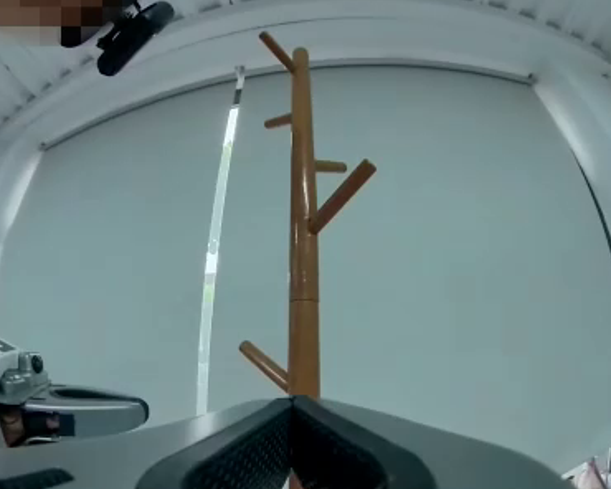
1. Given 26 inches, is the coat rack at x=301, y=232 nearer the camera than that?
yes
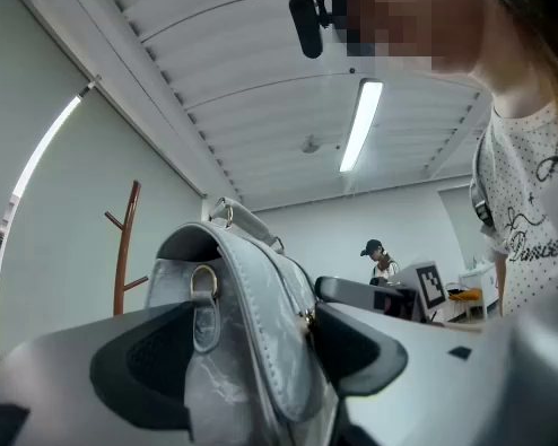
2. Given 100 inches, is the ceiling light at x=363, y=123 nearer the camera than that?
yes
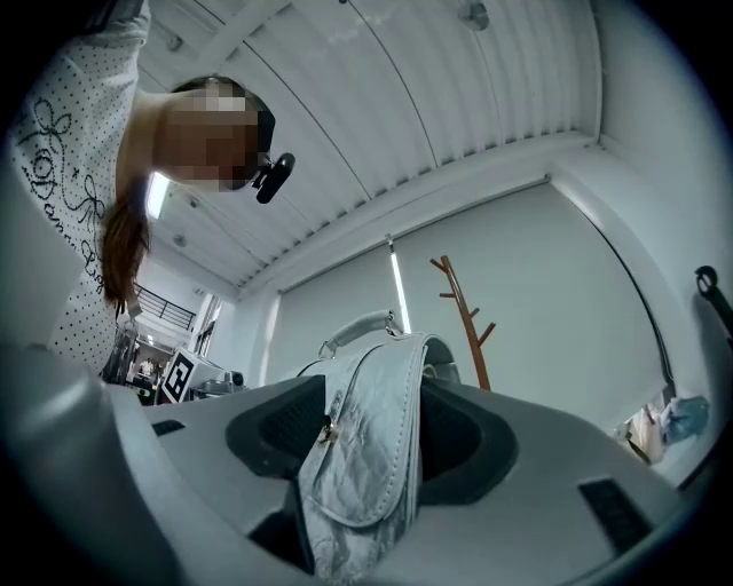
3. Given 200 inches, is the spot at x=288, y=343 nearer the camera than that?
yes
